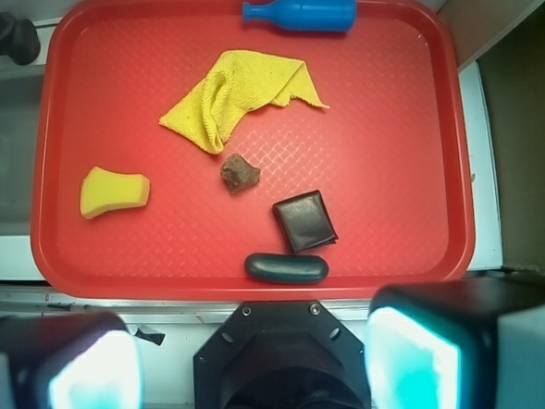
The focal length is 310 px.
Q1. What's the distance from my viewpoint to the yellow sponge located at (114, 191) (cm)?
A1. Around 24.9 centimetres

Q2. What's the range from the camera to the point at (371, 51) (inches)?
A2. Around 11.9 inches

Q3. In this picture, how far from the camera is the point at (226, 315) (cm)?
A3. Around 27.1 centimetres

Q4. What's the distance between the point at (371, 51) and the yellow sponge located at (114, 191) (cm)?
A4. Around 27.6 centimetres

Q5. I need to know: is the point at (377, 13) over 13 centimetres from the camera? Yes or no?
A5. Yes

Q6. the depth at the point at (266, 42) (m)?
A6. Around 0.295 metres

